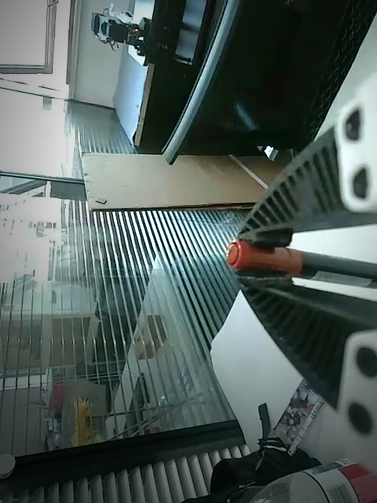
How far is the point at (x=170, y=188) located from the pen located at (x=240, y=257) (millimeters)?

1168 millimeters

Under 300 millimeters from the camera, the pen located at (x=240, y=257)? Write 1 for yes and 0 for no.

1

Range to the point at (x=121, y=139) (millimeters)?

1635 millimeters

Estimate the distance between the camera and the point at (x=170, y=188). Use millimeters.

1276 millimeters

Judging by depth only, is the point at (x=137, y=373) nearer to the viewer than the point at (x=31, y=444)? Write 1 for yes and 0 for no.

0

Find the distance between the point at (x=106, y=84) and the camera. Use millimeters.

1870 millimeters

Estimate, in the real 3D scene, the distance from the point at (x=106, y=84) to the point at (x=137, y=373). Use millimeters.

1587 millimeters

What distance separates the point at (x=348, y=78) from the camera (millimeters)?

493 millimeters

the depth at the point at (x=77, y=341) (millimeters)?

814 millimeters

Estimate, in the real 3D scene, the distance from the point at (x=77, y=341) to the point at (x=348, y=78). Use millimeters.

732 millimeters

